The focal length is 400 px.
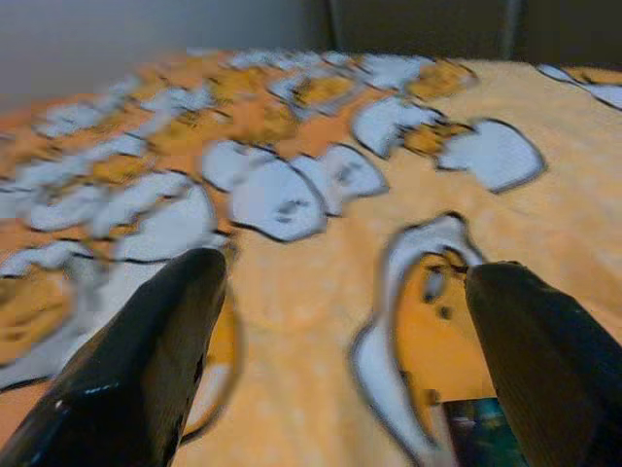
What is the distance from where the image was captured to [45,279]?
39.0 cm

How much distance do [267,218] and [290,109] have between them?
0.839 ft

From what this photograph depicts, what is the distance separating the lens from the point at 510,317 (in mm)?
79

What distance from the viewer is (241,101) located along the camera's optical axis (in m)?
0.654

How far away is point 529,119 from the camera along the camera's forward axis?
44.3 centimetres

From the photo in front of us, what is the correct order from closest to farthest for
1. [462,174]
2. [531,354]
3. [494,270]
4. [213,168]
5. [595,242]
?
1. [531,354]
2. [494,270]
3. [595,242]
4. [462,174]
5. [213,168]

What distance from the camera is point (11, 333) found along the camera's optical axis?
1.117 feet

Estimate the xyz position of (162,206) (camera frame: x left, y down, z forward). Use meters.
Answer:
(0.176, -0.030, 0.453)

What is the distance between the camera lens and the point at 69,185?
0.545 metres

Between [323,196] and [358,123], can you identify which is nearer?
[323,196]

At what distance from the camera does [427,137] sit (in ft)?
1.470

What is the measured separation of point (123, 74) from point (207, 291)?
1.034 m

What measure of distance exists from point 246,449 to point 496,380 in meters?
0.186

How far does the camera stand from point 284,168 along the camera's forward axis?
456 millimetres

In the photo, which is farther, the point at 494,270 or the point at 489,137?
the point at 489,137

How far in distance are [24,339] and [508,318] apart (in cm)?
39.0

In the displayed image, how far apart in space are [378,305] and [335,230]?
3.76 inches

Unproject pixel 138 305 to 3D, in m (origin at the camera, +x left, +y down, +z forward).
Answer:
(0.032, 0.013, 0.071)

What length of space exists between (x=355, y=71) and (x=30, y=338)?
57.8 cm

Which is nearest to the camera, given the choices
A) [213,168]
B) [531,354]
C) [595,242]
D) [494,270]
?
[531,354]

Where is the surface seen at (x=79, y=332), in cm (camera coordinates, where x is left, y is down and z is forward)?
(19.9, 8.4, 32.9)

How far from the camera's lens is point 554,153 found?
1.266 feet
